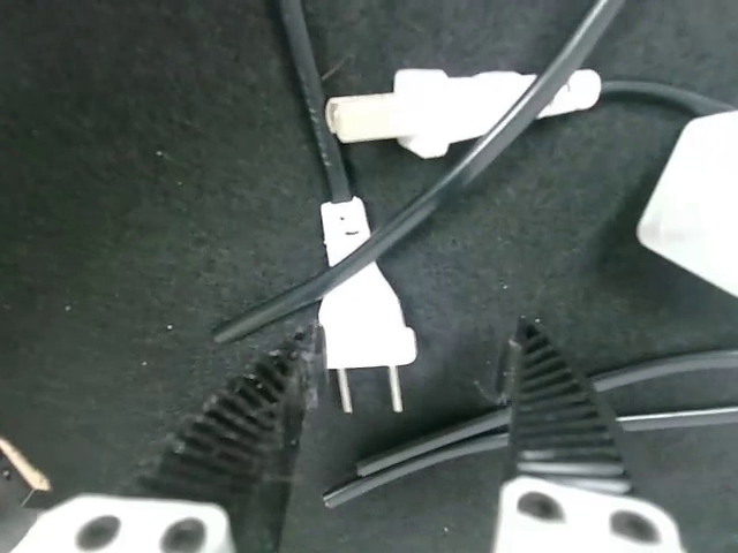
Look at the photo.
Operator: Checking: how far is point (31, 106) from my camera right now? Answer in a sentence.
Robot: In this image, the depth of point (31, 106) is roughly 104 mm.
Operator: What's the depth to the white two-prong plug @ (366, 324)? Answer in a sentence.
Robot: The distance from the camera to the white two-prong plug @ (366, 324) is 123 mm.
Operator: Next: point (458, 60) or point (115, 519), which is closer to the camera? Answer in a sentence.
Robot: From the camera's viewpoint, the closer of point (458, 60) and point (115, 519) is point (115, 519).
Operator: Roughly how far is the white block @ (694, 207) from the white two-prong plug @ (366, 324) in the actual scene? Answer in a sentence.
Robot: Between the white block @ (694, 207) and the white two-prong plug @ (366, 324), the distance is 73 mm.
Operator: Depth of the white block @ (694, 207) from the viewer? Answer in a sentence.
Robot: The distance from the camera to the white block @ (694, 207) comes out to 102 mm.
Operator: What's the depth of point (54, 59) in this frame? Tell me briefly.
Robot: In camera coordinates, point (54, 59) has a depth of 101 mm.
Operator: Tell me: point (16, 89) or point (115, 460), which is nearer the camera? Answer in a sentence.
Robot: Between point (115, 460) and point (16, 89), the nearer to the camera turns out to be point (16, 89).
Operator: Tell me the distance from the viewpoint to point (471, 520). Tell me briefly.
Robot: The depth of point (471, 520) is 155 mm.
